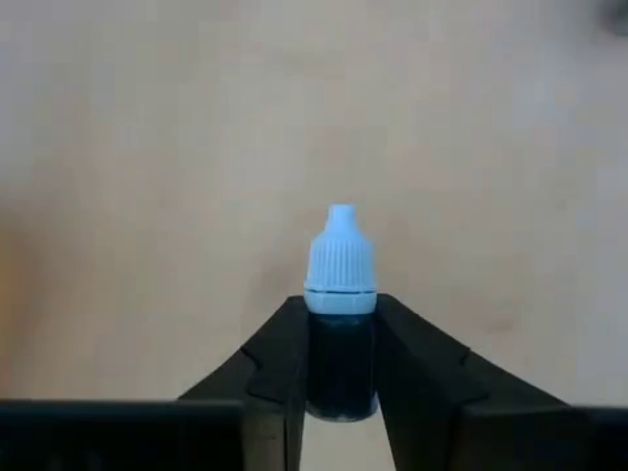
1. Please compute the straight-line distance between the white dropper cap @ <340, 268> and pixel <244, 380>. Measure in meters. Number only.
0.039
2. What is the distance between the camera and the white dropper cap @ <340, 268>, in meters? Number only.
0.095
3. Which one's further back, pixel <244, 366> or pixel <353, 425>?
pixel <353, 425>
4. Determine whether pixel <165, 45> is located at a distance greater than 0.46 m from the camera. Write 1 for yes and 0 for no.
0
